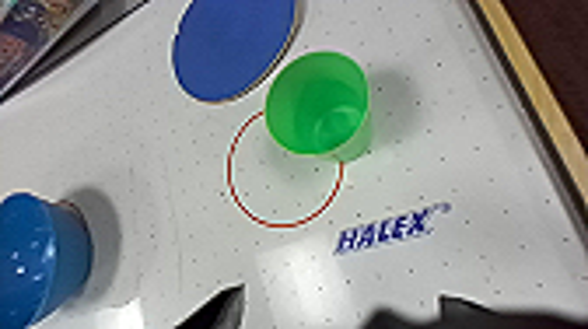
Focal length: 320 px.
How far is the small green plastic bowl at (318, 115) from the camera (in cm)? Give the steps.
Physical size ≈ 8.2 cm
Endpoints: (318, 54), (318, 155)
Apparent size = 155 − 54 = 101 px
Distance = focal length × physical size / apparent size = 320 × 8.2 / 101 = 26.0 cm
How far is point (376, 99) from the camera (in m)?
0.253
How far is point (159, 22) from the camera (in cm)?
37.5
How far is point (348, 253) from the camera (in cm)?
24.3
